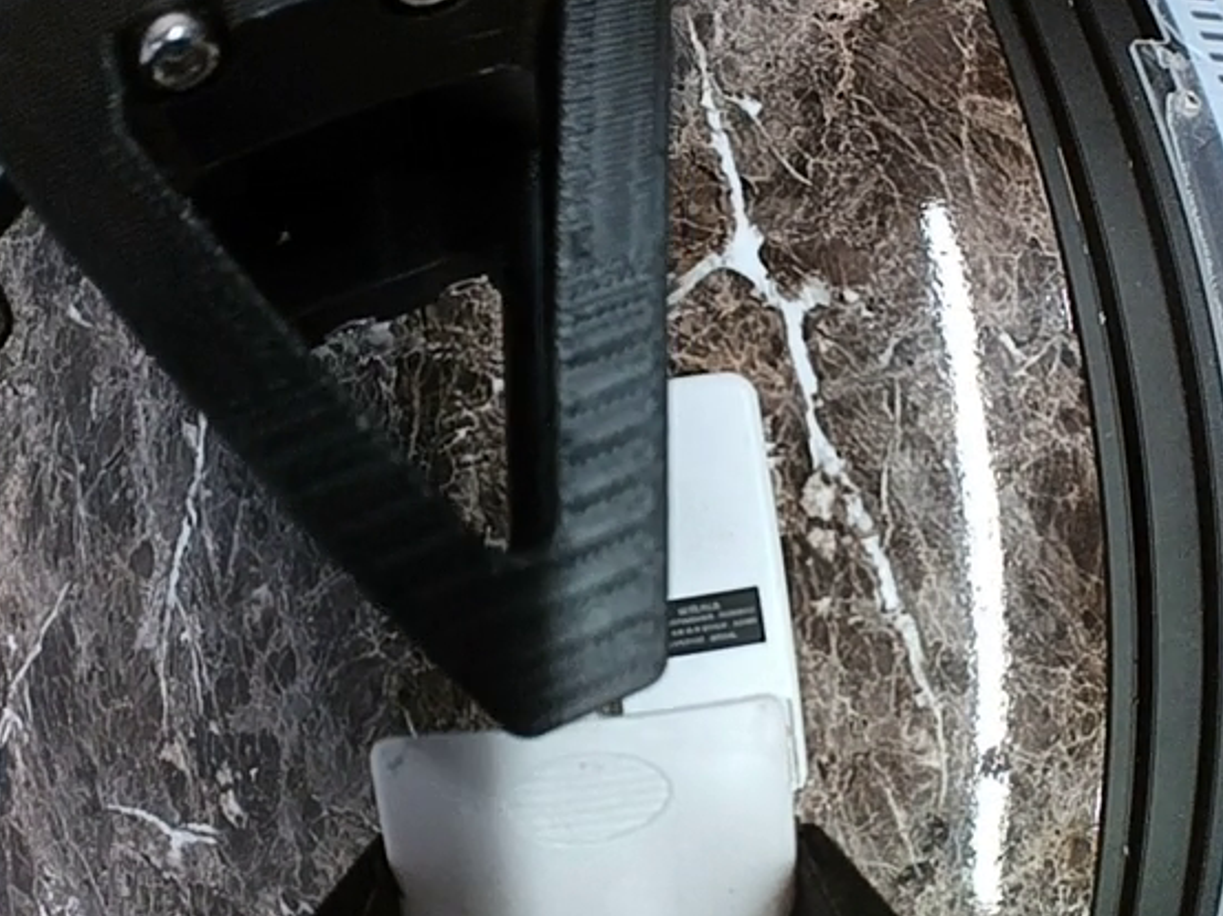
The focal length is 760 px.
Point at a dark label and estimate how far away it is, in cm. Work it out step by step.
Location: (718, 621)
Edges: (709, 594), (718, 649)
Apparent span = sqrt((718 - 709)^2 + (649 - 594)^2) = 56 px
Physical span: about 1.7 cm
Distance = focal length * physical span / apparent span = 760 * 1.7 / 56 = 23.1 cm
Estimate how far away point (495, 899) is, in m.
0.078
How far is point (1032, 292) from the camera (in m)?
0.220
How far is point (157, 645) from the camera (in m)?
0.281
